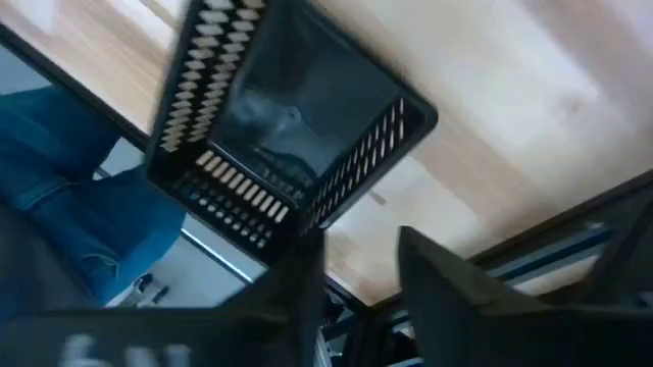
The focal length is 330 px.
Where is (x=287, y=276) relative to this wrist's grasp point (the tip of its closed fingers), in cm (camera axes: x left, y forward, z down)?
(2.0, -4.0, 0.0)

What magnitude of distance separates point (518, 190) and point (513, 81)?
66 mm

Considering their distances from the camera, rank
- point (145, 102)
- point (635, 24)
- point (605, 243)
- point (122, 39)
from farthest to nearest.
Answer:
point (145, 102)
point (122, 39)
point (605, 243)
point (635, 24)

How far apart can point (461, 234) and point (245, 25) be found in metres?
0.187

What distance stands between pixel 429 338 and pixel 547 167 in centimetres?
14.3

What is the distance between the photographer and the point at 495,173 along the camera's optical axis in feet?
0.634

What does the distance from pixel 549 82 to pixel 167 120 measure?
0.199 m

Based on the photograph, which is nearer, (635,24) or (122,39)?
(635,24)

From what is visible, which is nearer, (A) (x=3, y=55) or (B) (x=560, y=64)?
(B) (x=560, y=64)

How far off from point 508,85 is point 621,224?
0.304 feet

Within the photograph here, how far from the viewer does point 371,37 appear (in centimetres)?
17.2

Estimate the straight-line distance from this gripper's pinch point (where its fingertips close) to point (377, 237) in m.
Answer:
0.146

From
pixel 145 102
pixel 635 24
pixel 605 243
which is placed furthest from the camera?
pixel 145 102

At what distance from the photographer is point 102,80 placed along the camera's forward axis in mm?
249

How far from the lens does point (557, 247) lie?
193mm

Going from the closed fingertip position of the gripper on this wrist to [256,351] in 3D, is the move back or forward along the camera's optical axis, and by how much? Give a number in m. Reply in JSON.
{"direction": "back", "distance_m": 0.066}

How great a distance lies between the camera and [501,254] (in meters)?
0.215

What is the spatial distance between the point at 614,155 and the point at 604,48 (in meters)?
0.056

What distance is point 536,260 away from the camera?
0.662ft

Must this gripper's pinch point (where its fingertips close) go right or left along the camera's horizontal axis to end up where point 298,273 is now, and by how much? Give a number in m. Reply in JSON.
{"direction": "left", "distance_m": 0.017}

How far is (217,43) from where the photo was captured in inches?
6.62

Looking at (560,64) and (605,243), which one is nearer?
(560,64)

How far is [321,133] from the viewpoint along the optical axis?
21.5cm

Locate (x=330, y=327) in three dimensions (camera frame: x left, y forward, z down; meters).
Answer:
(0.000, 0.287, 0.122)

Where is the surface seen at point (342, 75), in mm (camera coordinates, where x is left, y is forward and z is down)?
(-7, 188, -63)

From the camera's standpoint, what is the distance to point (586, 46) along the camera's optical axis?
0.479 feet

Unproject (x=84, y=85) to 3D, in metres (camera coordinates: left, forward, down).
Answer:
(0.194, 0.258, -0.080)
